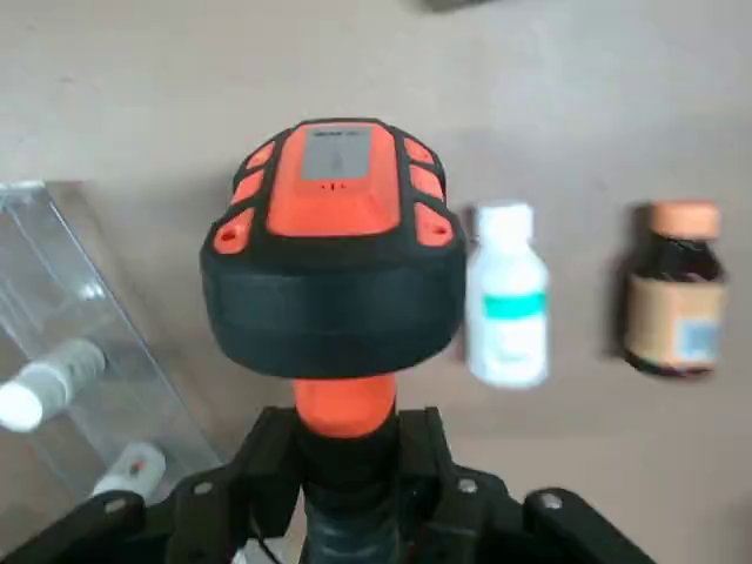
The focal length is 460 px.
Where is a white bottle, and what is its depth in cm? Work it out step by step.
Location: (508, 276)
Edge pixels: (507, 203), (507, 387)
Span in the image = 387 − 203 = 184 px
True span ≈ 10.2 cm
Distance = focal length × true span / span in the image = 460 × 10.2 / 184 = 25.5 cm
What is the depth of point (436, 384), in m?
0.305
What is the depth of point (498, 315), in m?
0.246
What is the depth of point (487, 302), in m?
0.248
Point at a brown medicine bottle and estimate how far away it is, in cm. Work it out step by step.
Location: (677, 281)
Edge pixels: (670, 377), (683, 201)
Span in the image = √((683 − 670)² + (377 − 201)²) = 176 px
True span ≈ 9.9 cm
Distance = focal length × true span / span in the image = 460 × 9.9 / 176 = 25.9 cm
